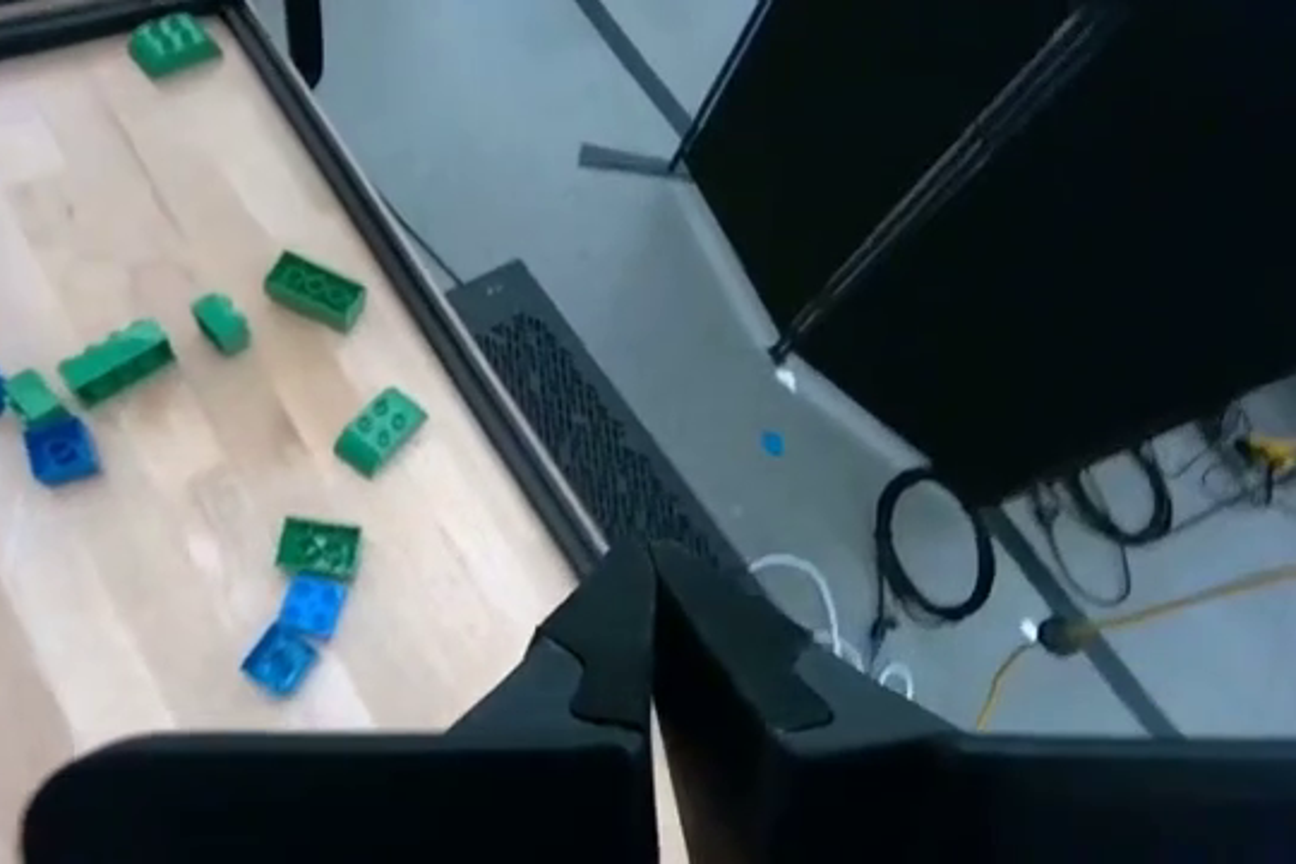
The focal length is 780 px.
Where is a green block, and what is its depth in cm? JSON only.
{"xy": [390, 421], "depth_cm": 53.1}
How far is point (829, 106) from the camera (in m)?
1.403
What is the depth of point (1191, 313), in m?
1.082
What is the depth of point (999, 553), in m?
1.675
